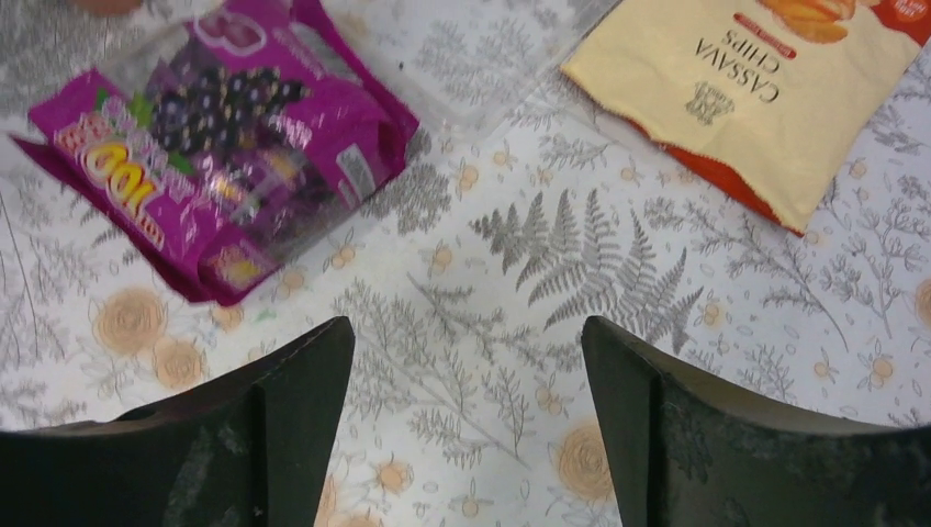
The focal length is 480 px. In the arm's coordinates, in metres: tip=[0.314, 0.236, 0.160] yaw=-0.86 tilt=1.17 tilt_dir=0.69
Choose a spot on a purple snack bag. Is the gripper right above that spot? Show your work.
Purple snack bag: pixel (231, 136)
Where the gripper would land: (457, 368)
Gap right in the image ≈ -0.115 m
Gap up in the image ≈ 0.104 m
Image right, in the arm's axes = (cos(yaw), sin(yaw)) = (cos(-0.86), sin(-0.86)) = (0.652, -0.758)
Image up, in the arm's axes = (-sin(yaw), cos(yaw)) = (0.758, 0.652)
Move = gap right × image right + gap up × image up = -0.115 × (0.652, -0.758) + 0.104 × (0.758, 0.652) = (0.004, 0.155) m
New position = tip + move = (0.314, 0.236) + (0.004, 0.155) = (0.318, 0.391) m
Distance to move = √(0.004² + 0.155²) = 0.155 m
Lined up (within 0.02 m)? 0.155 ≥ 0.02, so no
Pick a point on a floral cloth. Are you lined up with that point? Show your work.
Floral cloth: pixel (541, 227)
Where the gripper would land: (457, 368)
Gap right in the image ≈ 0.055 m
Gap up in the image ≈ 0.091 m
Image right, in the arm's axes = (cos(yaw), sin(yaw)) = (cos(-0.86), sin(-0.86)) = (0.652, -0.758)
Image up, in the arm's axes = (-sin(yaw), cos(yaw)) = (0.758, 0.652)
Move = gap right × image right + gap up × image up = 0.055 × (0.652, -0.758) + 0.091 × (0.758, 0.652) = (0.105, 0.018) m
New position = tip + move = (0.314, 0.236) + (0.105, 0.018) = (0.419, 0.254) m
Distance to move = √(0.105² + 0.018²) = 0.107 m
Lined up (within 0.02 m)? 0.107 ≥ 0.02, so no
